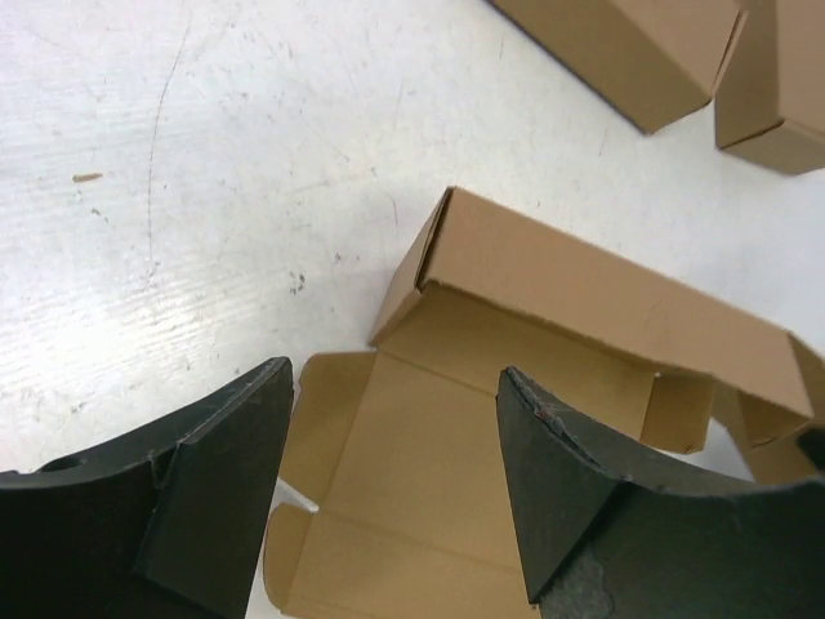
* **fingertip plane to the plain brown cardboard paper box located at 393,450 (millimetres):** 38
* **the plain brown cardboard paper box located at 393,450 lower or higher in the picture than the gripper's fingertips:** lower
